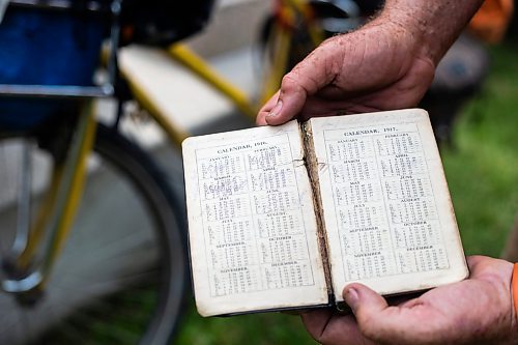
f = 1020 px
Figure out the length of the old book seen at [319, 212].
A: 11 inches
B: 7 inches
B
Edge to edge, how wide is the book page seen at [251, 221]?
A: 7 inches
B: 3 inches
B
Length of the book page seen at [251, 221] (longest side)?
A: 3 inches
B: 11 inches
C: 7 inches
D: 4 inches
D
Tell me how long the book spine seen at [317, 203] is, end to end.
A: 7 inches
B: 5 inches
B
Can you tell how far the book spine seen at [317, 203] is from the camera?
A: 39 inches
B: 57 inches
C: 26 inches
C
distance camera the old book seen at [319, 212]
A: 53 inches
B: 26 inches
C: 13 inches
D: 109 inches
B
